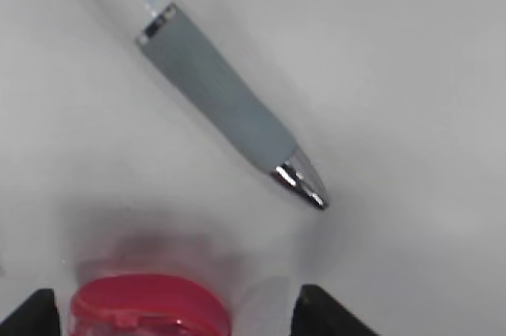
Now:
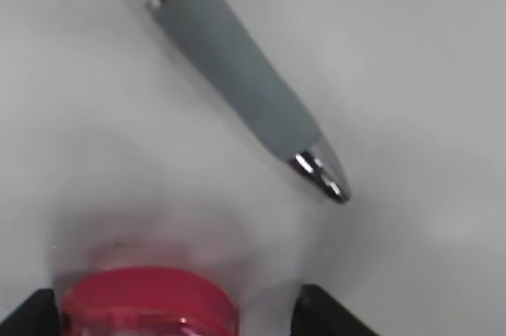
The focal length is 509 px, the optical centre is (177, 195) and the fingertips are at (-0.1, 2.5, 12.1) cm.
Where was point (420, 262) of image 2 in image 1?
[401, 261]
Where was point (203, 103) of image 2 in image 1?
[190, 123]
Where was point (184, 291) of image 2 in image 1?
[179, 295]
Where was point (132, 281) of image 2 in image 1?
[132, 286]
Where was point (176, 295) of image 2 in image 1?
[171, 299]
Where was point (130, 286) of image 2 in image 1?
[130, 291]
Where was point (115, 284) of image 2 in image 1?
[117, 289]
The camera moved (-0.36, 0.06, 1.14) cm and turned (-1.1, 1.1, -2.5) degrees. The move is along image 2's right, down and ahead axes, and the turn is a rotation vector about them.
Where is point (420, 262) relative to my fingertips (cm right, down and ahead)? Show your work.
In image 1: (401, 261)
Lens distortion: small
With the camera's turn undone = (401, 261) rotated by (1.1, -1.1, 2.5) degrees = (386, 260)
Parallax in x = 386 - 420 = -34 px
Pixels from centre = 386 - 177 = 209 px
Depth = (focal length * move right - pixels from centre * move ahead) / parallax = (509 * (-0.36) - 209 * 1.14) / (-34) = (-183.24 - 238.26) / (-34) = -421.5 / (-34) = 12.4 cm
Right of the camera = (x - centre x) * depth / focal length = (420 - 177) * 12.4 / 509 = 5.9 cm
Down from the camera = (y - centre y) * depth / focal length = (262 - 195) * 12.4 / 509 = 1.6 cm
Offset = (right, down, depth) - fingertips = (5.9, 1.6, 12.4) - (-0.1, 2.5, 12.1) = (6.0, -0.9, 0.3) cm
Between the fingers? no
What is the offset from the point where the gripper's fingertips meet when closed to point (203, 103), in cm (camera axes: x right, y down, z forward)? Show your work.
In image 1: (190, 123)
Lens distortion: small
With the camera's turn undone = (190, 123) rotated by (1.1, -1.1, 2.5) degrees = (184, 113)
Parallax in x = 184 - 203 = -19 px
Pixels from centre = 184 - 177 = 7 px
Depth = (focal length * move right - pixels from centre * move ahead) / parallax = (509 * (-0.36) - 7 * 1.14) / (-19) = (-183.24 - 7.98) / (-19) = -191.22 / (-19) = 10.1 cm
Right of the camera = (x - centre x) * depth / focal length = (203 - 177) * 10.1 / 509 = 0.5 cm
Down from the camera = (y - centre y) * depth / focal length = (103 - 195) * 10.1 / 509 = -1.8 cm
Offset = (right, down, depth) - fingertips = (0.5, -1.8, 10.1) - (-0.1, 2.5, 12.1) = (0.6, -4.3, -2.0) cm
Between the fingers? no
